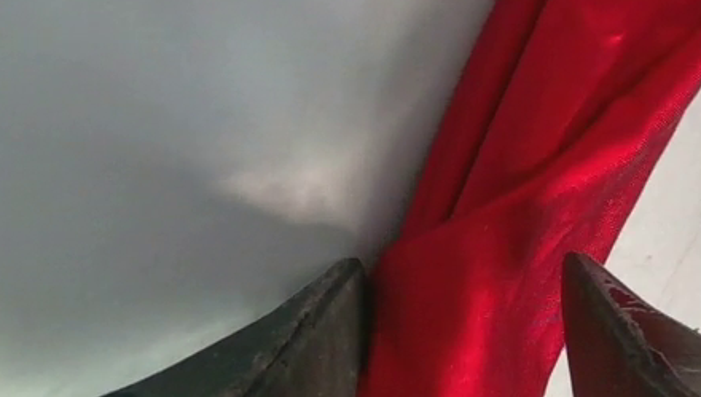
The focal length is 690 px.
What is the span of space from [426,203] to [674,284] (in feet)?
0.65

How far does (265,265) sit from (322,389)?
0.03 meters

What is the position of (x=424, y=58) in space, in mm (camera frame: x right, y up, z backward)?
(15, 28, -135)

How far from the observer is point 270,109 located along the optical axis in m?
0.12

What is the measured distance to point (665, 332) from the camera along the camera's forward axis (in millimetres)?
91

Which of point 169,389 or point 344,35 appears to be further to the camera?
point 344,35

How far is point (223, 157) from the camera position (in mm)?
119

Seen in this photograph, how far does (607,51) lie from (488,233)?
0.05 metres

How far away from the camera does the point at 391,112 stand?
0.14m

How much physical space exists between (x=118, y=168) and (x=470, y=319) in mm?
76

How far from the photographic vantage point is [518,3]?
135 mm

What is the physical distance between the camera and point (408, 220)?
15.1 cm

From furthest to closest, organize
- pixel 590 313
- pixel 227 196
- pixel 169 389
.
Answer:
pixel 227 196
pixel 590 313
pixel 169 389

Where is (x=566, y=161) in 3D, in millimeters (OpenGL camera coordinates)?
(46, 8, -142)

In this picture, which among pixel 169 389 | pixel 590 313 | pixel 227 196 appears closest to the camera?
pixel 169 389

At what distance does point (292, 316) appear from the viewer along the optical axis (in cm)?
10.7

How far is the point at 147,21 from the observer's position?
10.1cm

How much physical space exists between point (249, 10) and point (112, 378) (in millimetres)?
68

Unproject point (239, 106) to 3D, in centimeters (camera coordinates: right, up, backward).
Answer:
(-1.8, 1.5, -11.6)

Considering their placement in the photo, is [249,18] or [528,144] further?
[528,144]

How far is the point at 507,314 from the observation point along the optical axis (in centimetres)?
15.1

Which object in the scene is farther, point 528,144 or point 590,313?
point 528,144
